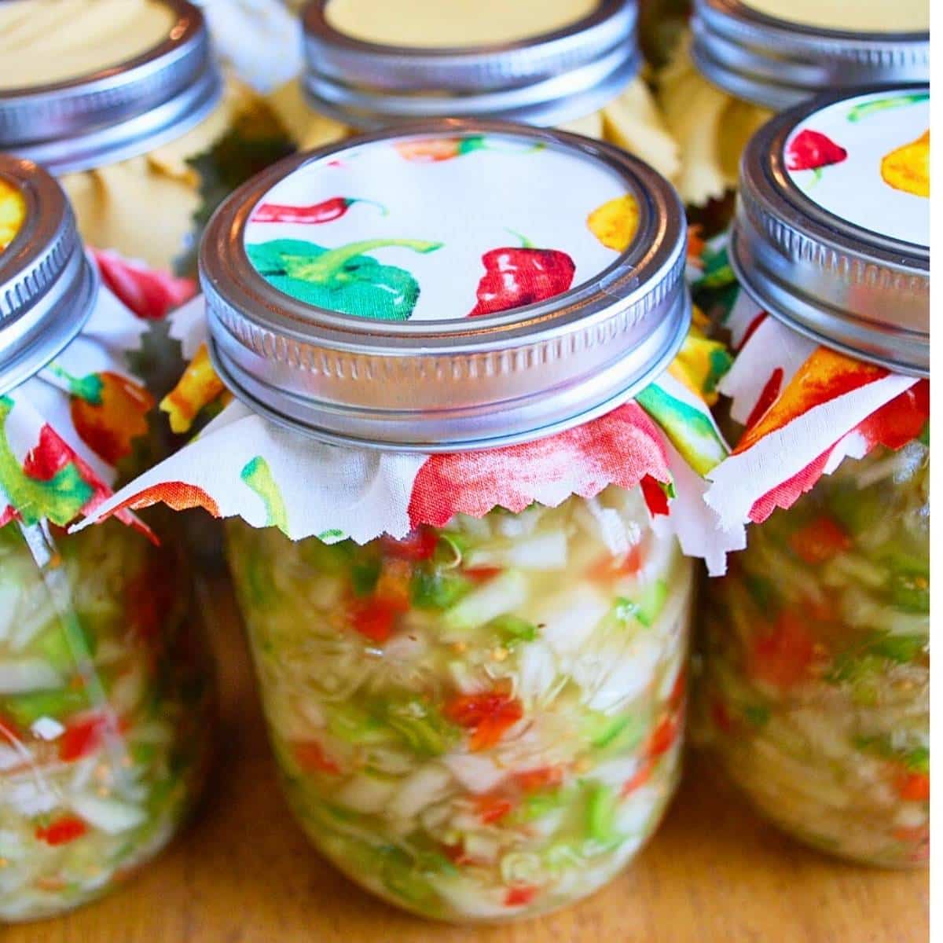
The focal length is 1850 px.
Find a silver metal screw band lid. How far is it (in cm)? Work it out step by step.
Location: (445, 286)
Edge pixels: (207, 305), (683, 267)
Size in the image = sqrt((683 - 207)**2 + (305 - 267)**2) = 478 px
Real size ~ 7.6 cm
Depth = focal length * real size / size in the image = 1850 * 7.6 / 478 = 29.4 cm
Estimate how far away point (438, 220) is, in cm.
30.8
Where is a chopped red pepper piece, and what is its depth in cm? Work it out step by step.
Location: (485, 717)
Edge pixels: (446, 716), (522, 716)
Size in the image = 522 - 446 = 76 px
Real size ~ 1.3 cm
Depth = focal length * real size / size in the image = 1850 * 1.3 / 76 = 31.6 cm
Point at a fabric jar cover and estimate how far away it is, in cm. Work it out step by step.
Location: (439, 475)
Edge pixels: (170, 329), (727, 362)
Size in the image = sqrt((727 - 170)**2 + (362 - 329)**2) = 558 px
Real size ~ 8.9 cm
Depth = focal length * real size / size in the image = 1850 * 8.9 / 558 = 29.5 cm
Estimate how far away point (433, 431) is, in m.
0.283
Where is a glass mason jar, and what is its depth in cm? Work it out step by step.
Location: (453, 618)
Edge pixels: (420, 126), (487, 918)
Size in the image = sqrt((487 - 420)**2 + (918 - 126)**2) = 795 px
Real size ~ 13.2 cm
Depth = focal length * real size / size in the image = 1850 * 13.2 / 795 = 30.7 cm
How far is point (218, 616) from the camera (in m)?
0.418
